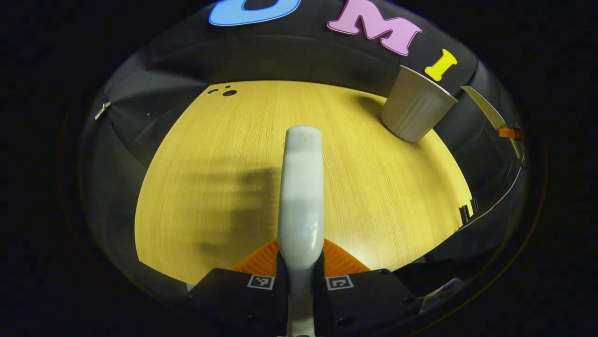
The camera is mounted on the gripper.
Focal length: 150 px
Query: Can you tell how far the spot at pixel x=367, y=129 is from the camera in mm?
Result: roughly 378 millimetres
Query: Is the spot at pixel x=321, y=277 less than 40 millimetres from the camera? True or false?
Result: false
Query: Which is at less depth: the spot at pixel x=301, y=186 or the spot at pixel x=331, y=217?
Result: the spot at pixel x=301, y=186
